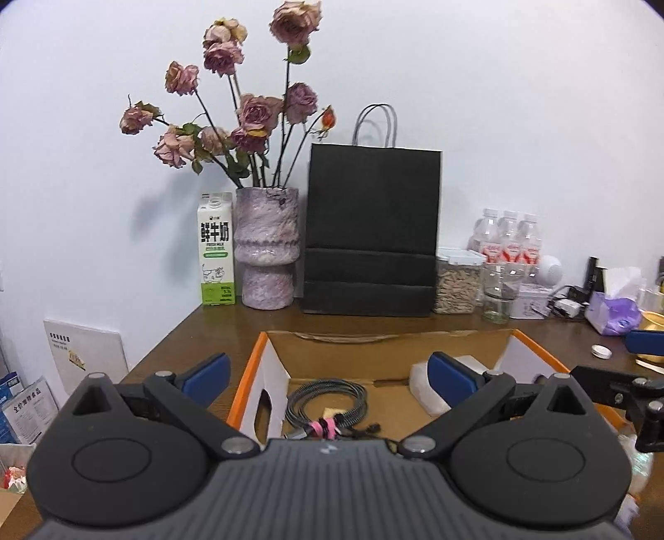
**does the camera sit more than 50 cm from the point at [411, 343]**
no

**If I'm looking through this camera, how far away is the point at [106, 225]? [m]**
0.694 m

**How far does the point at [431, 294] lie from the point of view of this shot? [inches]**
23.4 in

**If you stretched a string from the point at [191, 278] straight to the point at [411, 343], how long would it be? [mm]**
580 mm

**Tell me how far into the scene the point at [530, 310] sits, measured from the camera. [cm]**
58.2 cm

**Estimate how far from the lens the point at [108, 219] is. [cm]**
68.9 cm

